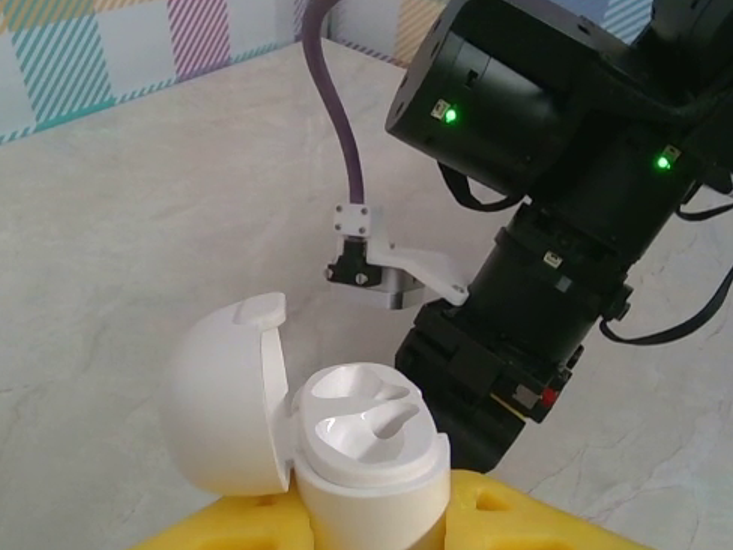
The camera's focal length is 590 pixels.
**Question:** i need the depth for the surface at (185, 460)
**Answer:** 0.069 meters

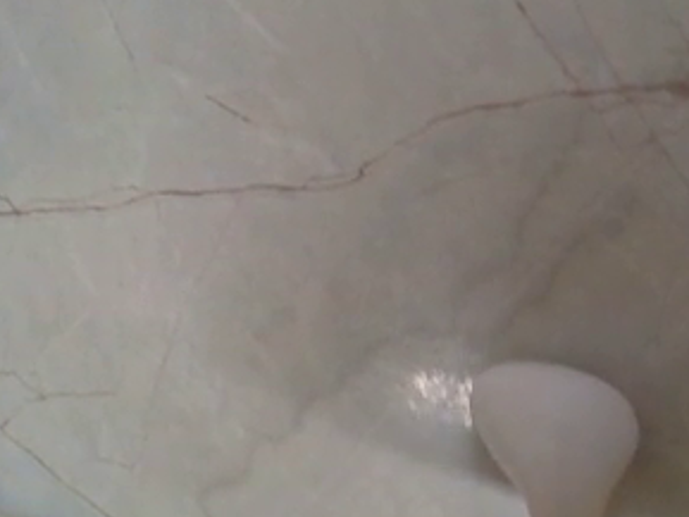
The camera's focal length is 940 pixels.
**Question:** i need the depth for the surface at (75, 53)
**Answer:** 0.121 meters

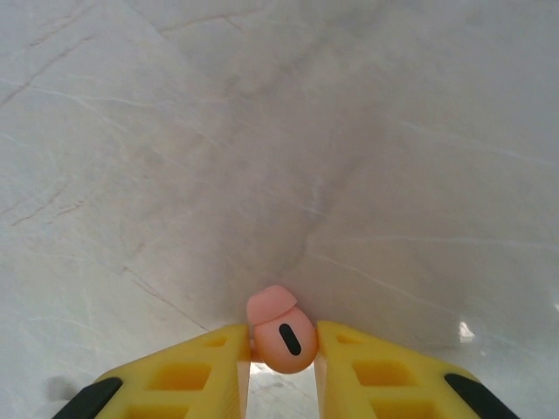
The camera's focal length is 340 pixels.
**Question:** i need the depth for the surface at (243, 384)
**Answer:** 0.081 meters

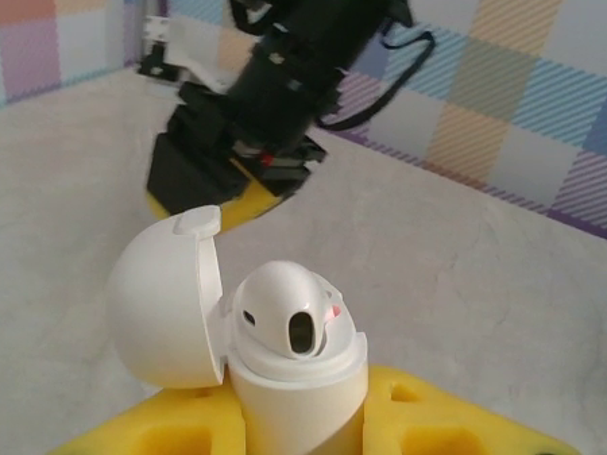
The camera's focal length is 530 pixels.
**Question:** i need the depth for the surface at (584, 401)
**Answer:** 0.405 meters

